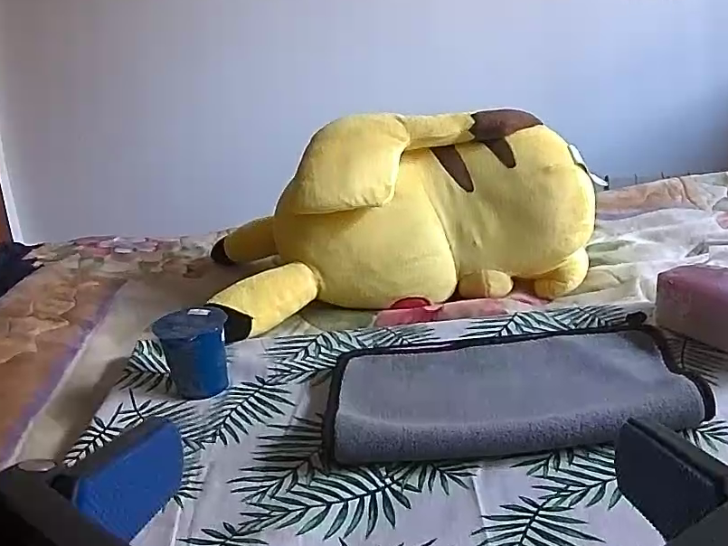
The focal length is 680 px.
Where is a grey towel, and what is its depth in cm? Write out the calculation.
Pixel: (505, 398)
Opposite edges: (327, 415), (694, 379)
Apparent span = √((694 − 327)² + (415 − 379)²) = 369 px
True span ≈ 28.2 cm
Depth = focal length × true span ÷ apparent span = 680 × 28.2 ÷ 369 = 52.0 cm
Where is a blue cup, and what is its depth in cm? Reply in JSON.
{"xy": [193, 336], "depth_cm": 54.5}
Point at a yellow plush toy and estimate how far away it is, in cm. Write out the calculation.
Pixel: (394, 206)
Opposite edges: (385, 114), (409, 295)
Apparent span = √((409 − 385)² + (295 − 114)²) = 183 px
True span ≈ 20.9 cm
Depth = focal length × true span ÷ apparent span = 680 × 20.9 ÷ 183 = 77.7 cm
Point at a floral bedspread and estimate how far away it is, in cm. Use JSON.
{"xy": [33, 373], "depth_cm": 60.7}
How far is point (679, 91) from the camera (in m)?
1.702
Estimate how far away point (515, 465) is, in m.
0.450
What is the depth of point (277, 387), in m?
0.580
